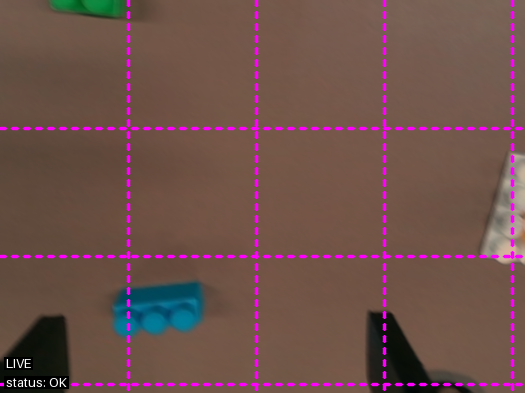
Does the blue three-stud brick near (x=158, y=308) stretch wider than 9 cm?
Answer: no
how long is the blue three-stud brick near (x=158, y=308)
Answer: about 10.2 cm
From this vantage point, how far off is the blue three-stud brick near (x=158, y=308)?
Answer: about 55.6 cm
